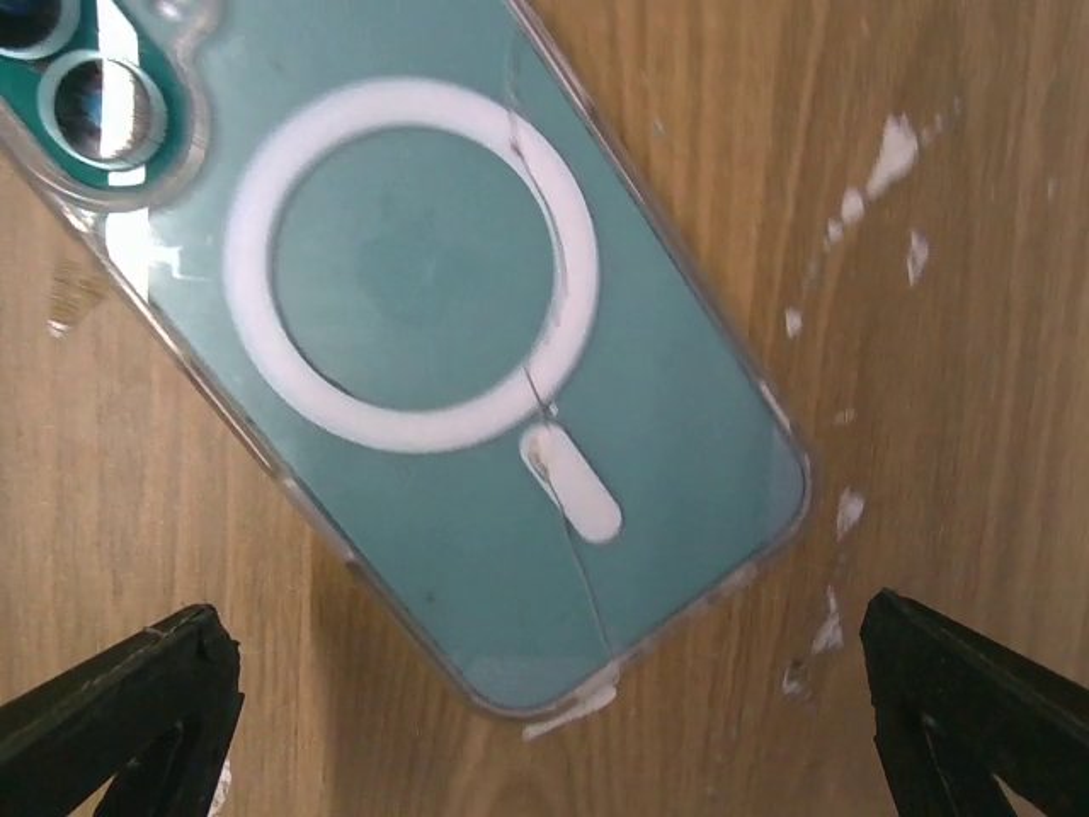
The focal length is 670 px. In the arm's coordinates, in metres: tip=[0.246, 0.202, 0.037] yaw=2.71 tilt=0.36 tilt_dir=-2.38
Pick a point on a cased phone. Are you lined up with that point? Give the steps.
Cased phone: pixel (368, 208)
Spot straight below the gripper: (530, 574)
Gap right in the picture ≈ -0.026 m
Gap up in the picture ≈ 0.064 m
Picture right, in the arm's axes = (cos(yaw), sin(yaw)) = (cos(2.71), sin(2.71)) = (-0.908, 0.418)
Picture up, in the arm's axes = (-sin(yaw), cos(yaw)) = (-0.418, -0.908)
Move = gap right × picture right + gap up × picture up = -0.026 × (-0.908, 0.418) + 0.064 × (-0.418, -0.908) = (-0.003, -0.069) m
New position = tip + move = (0.246, 0.202) + (-0.003, -0.069) = (0.243, 0.133) m
Length of the move = √((-0.003)² + (-0.069)²) = 0.069 m
Lined up (within 0.02 m)? 0.069 ≥ 0.02, so no
